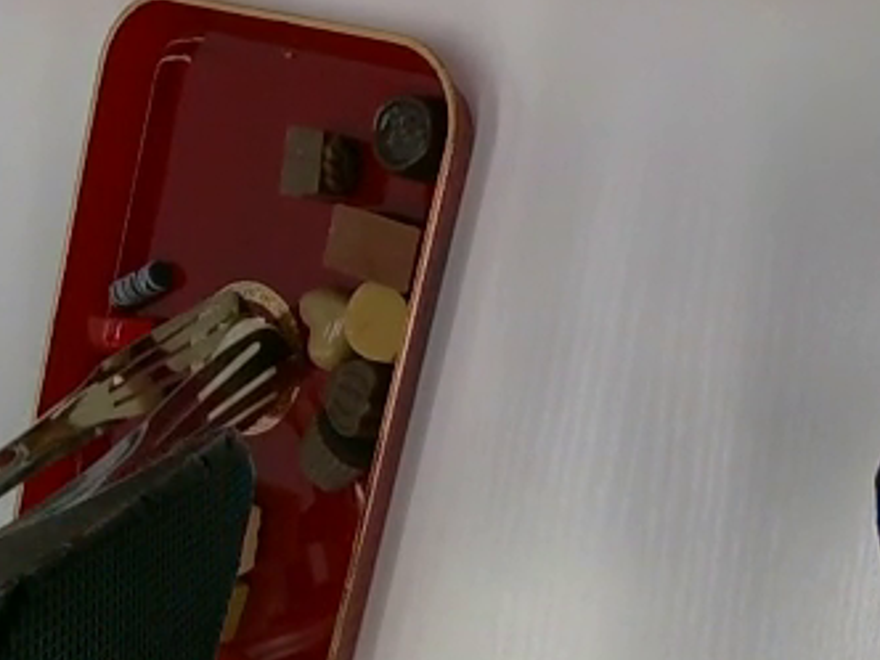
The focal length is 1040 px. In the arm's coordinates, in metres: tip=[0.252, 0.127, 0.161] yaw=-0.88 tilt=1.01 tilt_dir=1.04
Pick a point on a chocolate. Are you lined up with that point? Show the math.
Chocolate: pixel (372, 319)
Where the gripper would land if lowered vertically: (831, 425)
Gap right in the picture ~ -0.140 m
Gap up in the picture ~ 0.030 m
Picture right, in the arm's axes = (cos(yaw), sin(yaw)) = (cos(-0.88), sin(-0.88)) = (0.637, -0.771)
Picture up, in the arm's axes = (-sin(yaw), cos(yaw)) = (0.771, 0.637)
Move = gap right * picture right + gap up * picture up = -0.140 * (0.637, -0.771) + 0.030 * (0.771, 0.637) = (-0.066, 0.127) m
New position = tip + move = (0.252, 0.127) + (-0.066, 0.127) = (0.186, 0.254) m
Distance to move = sqrt((-0.066)**2 + 0.127**2) = 0.143 m
Lined up (within 0.02 m)? 0.143 >= 0.02, so no
